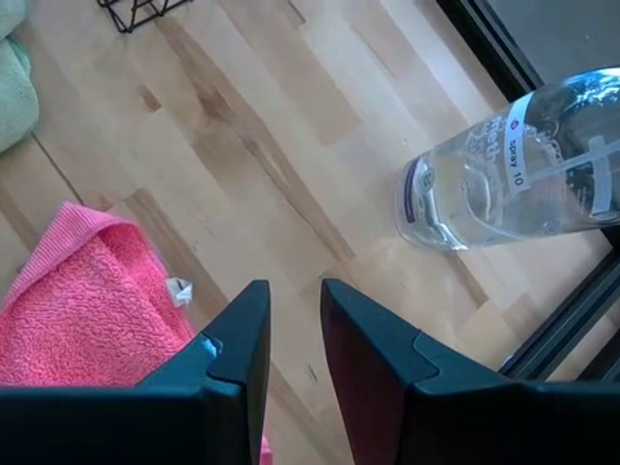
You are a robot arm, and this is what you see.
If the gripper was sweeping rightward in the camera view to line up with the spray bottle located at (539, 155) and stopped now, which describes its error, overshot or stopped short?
Stopped short.
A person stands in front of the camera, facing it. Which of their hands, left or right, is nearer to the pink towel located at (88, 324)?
Right.
